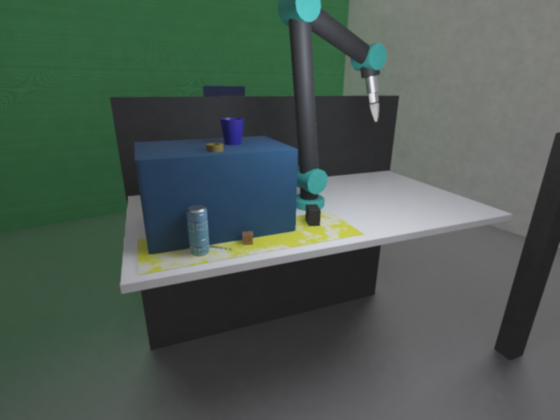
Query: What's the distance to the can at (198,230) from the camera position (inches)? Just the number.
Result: 35.3
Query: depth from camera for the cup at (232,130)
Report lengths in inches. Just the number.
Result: 40.9
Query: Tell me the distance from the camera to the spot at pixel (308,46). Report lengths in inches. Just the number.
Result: 42.4
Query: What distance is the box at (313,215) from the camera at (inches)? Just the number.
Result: 43.8
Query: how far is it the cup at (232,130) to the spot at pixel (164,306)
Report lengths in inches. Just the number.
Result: 40.8
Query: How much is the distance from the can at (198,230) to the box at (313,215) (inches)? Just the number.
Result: 15.5
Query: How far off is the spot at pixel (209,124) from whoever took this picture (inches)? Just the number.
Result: 57.1
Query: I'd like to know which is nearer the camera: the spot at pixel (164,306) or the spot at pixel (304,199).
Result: spot at pixel (304,199)
